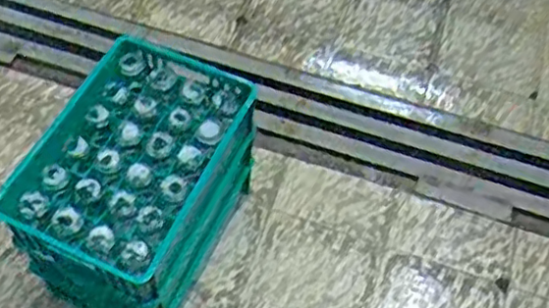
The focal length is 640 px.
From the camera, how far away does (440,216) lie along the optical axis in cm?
171.1

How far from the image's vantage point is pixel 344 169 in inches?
68.14

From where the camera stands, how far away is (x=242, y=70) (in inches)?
77.40

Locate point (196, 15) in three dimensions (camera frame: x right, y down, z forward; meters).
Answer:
(-0.233, -0.417, 1.909)

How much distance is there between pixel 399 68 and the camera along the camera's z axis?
1967 millimetres

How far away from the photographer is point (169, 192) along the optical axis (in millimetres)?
1214

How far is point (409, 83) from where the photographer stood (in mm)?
2029

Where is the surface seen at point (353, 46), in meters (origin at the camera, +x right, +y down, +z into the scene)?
(0.239, -0.329, 1.978)

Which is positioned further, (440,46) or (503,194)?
(440,46)

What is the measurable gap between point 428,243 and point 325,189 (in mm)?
295

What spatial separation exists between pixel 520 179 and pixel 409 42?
506mm

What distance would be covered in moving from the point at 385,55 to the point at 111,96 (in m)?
0.958

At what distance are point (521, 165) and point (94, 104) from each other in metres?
1.254

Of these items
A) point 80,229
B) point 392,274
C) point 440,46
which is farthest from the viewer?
point 440,46

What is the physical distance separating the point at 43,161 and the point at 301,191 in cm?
75.5

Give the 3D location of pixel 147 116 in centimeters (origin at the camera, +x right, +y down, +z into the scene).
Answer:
(-26.1, -7.8, 130.2)

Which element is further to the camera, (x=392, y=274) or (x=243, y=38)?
(x=243, y=38)

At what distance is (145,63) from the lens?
1.349 m

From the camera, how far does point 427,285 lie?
1600 millimetres

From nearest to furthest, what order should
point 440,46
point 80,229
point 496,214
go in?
point 80,229 → point 496,214 → point 440,46

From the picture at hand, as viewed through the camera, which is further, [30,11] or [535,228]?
[30,11]

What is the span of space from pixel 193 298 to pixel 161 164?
39.0 centimetres

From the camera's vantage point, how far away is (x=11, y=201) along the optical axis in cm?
115.5
